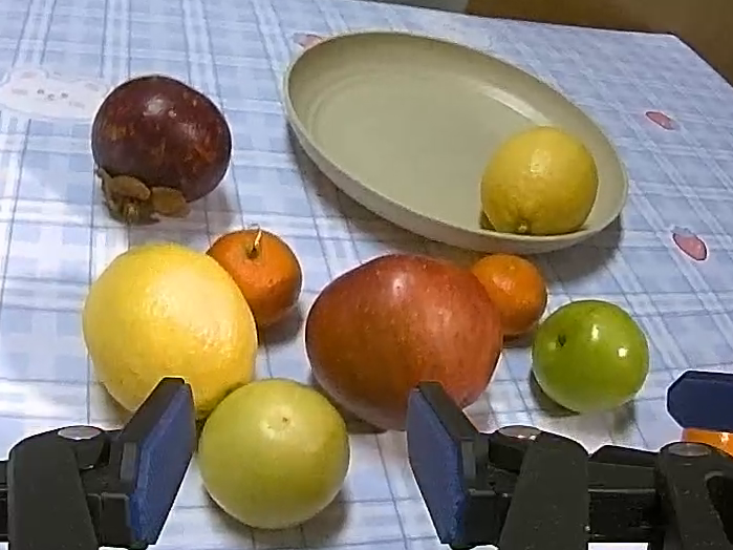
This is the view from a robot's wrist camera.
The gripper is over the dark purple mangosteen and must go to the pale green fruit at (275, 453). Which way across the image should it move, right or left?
right
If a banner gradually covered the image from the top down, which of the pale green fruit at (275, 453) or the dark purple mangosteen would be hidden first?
the dark purple mangosteen
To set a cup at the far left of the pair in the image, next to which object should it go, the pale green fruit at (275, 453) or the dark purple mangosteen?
the dark purple mangosteen
